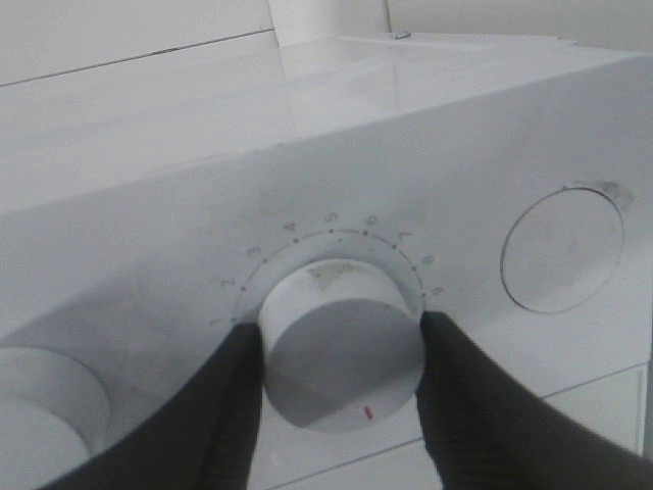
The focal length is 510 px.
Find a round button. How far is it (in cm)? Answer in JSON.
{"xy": [561, 250], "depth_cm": 13.3}
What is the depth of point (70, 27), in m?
0.74
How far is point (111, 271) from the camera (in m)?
0.11
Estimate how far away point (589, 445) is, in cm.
6.9
